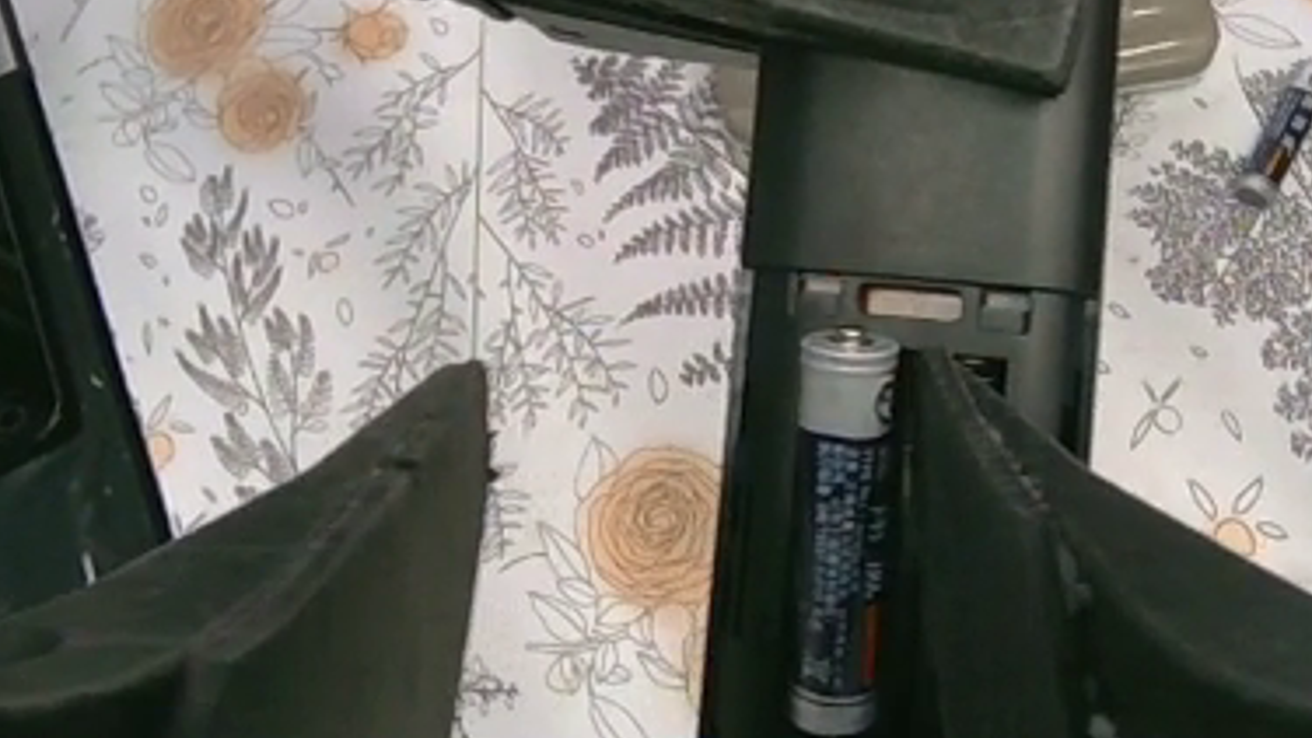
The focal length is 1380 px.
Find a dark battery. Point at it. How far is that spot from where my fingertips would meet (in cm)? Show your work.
Where the fingertips would meet: pixel (702, 395), depth ≈ 14.9 cm
Dark battery: pixel (848, 369), depth ≈ 14.3 cm
Ahead = object depth - fingertip depth = 14.3 - 14.9 = -0.6 cm
Right of the fingertips ≈ 1.5 cm
Down from the fingertips ≈ -0.4 cm
Straight-line distance = sqrt(ahead^2 + right^2 + down^2) = sqrt((-0.6)^2 + 1.5^2 + (-0.4)^2) = 1.7 cm
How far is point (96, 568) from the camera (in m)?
0.355
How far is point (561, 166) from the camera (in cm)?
38.3
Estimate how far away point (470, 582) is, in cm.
14.1
